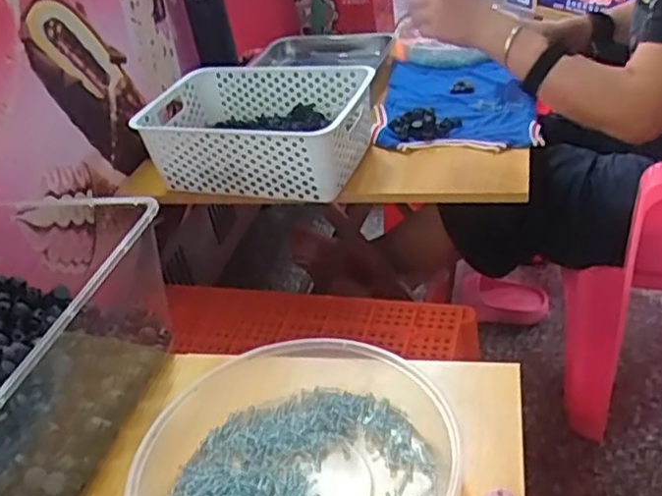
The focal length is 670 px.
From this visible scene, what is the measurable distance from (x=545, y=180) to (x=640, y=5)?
0.276 metres

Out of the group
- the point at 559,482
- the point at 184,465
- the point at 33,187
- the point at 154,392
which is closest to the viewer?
the point at 184,465

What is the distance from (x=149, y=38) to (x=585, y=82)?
0.685m

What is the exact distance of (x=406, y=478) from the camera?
1.551 feet

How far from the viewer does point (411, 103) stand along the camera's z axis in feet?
3.531

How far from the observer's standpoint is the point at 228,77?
1.025 m

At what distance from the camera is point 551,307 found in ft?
4.448

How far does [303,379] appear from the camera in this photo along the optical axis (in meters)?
0.556

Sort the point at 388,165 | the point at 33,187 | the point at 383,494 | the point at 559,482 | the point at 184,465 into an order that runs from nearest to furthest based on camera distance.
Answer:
the point at 383,494 → the point at 184,465 → the point at 33,187 → the point at 388,165 → the point at 559,482

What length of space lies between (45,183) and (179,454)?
1.602 ft

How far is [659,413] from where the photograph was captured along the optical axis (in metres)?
1.127

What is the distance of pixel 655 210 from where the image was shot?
0.820 m

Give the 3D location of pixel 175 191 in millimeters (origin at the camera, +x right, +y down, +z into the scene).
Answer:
(-223, -82, 957)

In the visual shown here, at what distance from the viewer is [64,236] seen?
0.883 m

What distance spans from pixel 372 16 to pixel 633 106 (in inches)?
42.91

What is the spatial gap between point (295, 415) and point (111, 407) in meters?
0.151

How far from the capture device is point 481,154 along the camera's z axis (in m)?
0.919

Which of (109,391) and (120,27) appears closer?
(109,391)

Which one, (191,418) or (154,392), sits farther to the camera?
(154,392)

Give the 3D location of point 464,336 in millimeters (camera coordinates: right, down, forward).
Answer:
(183, 121, 919)

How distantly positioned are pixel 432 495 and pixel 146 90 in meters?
0.826

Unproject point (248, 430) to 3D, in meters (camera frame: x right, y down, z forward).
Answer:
(-0.064, 0.142, 0.522)

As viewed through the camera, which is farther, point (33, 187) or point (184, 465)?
point (33, 187)
